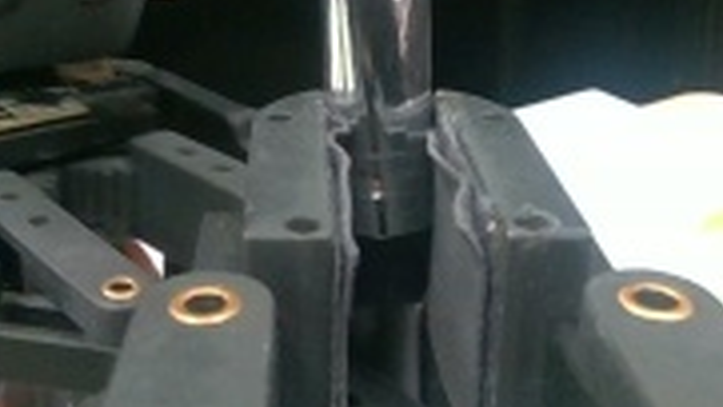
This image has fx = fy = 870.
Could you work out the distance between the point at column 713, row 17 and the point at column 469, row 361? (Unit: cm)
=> 136.5 cm.
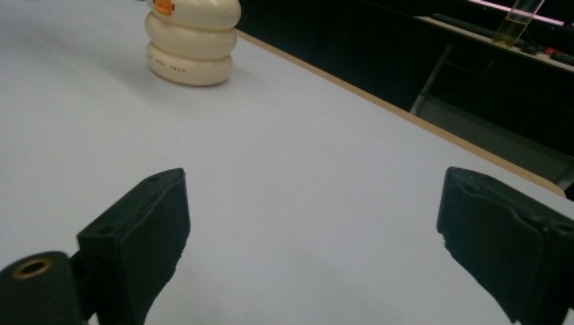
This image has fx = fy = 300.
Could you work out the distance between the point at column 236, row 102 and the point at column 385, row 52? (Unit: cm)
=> 138.4 cm.
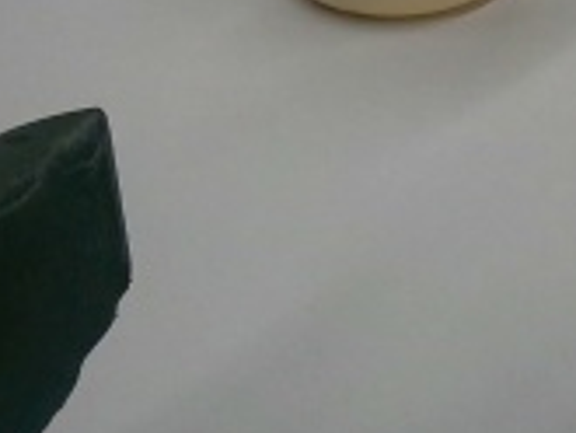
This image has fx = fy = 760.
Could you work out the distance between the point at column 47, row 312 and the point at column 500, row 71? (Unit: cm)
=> 20.8 cm.
